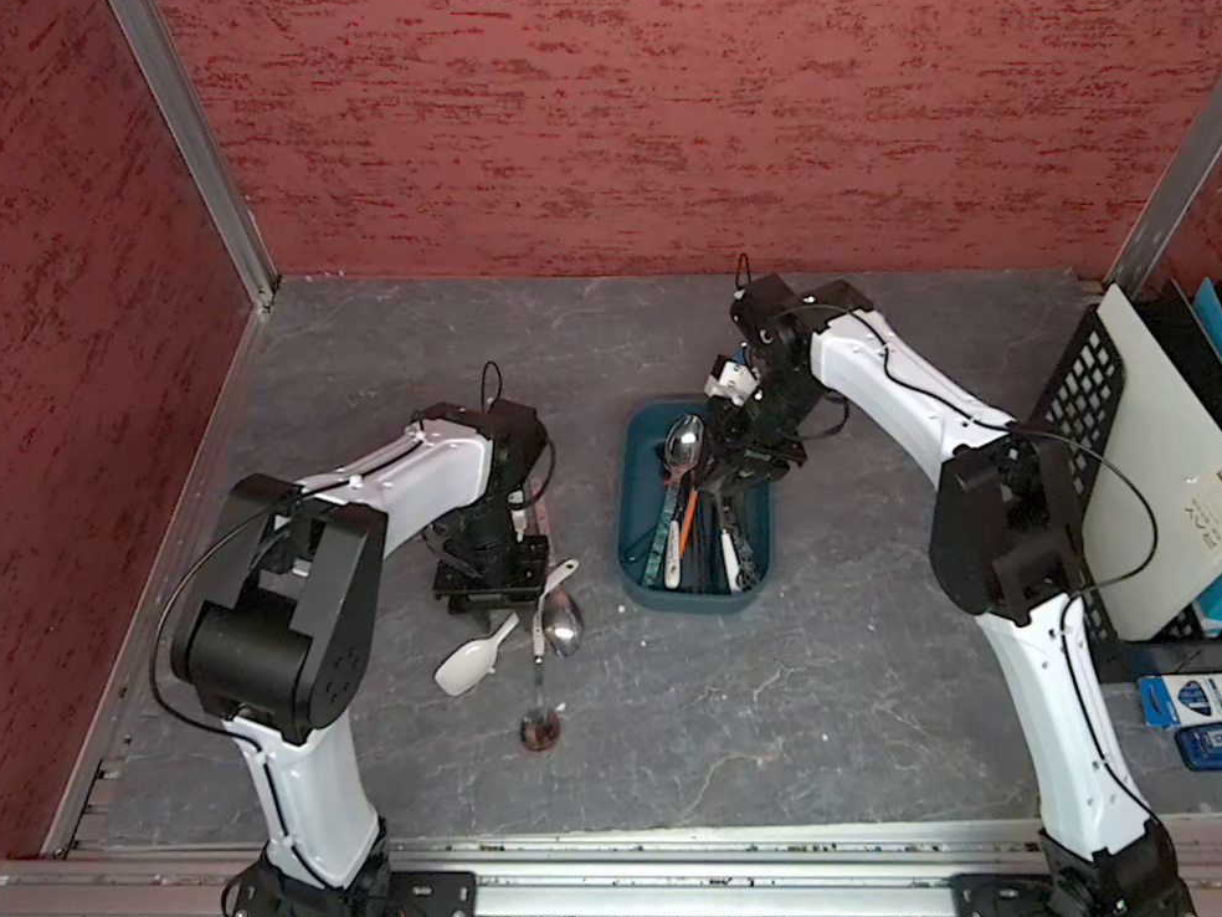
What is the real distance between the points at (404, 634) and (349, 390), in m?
0.336
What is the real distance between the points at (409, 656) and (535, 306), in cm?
49.1
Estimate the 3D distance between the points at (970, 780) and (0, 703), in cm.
86.5
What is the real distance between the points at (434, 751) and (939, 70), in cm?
88.8
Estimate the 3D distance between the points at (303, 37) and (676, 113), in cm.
42.2
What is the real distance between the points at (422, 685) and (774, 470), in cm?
40.7
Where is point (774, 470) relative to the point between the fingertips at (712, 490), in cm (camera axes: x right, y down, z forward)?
5.9, -2.8, -5.7
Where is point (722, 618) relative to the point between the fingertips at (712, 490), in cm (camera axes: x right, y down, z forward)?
0.8, 12.8, -3.0
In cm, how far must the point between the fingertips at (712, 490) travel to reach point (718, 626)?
14.0
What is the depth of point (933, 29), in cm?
97.5
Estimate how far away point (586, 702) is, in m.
0.874
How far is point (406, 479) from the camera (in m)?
0.595
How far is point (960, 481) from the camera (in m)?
0.607
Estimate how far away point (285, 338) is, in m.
1.172
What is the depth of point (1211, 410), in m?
0.717
